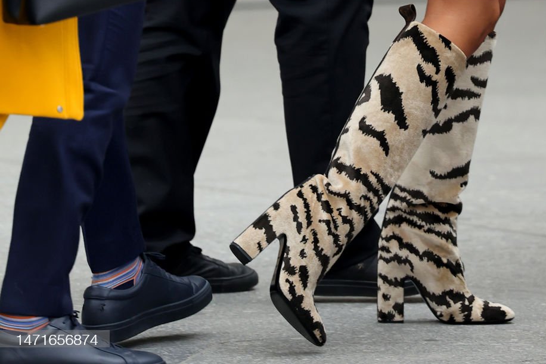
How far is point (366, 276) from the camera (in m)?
8.57
